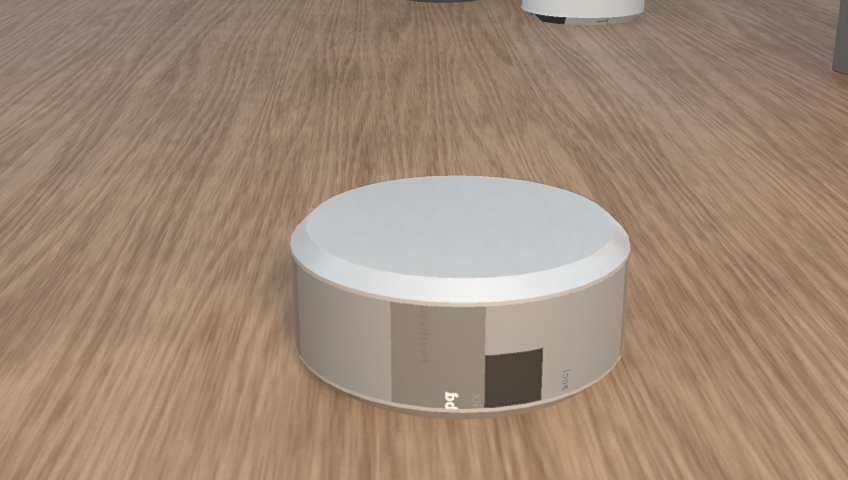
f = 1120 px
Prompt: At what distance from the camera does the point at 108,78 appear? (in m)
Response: about 0.607 meters

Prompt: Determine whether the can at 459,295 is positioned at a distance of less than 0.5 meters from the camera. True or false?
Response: true

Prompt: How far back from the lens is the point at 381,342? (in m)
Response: about 0.250 meters

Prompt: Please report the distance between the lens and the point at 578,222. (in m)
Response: about 0.278 meters

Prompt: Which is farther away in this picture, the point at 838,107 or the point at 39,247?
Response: the point at 838,107

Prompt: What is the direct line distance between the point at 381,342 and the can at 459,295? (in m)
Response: about 0.022 meters

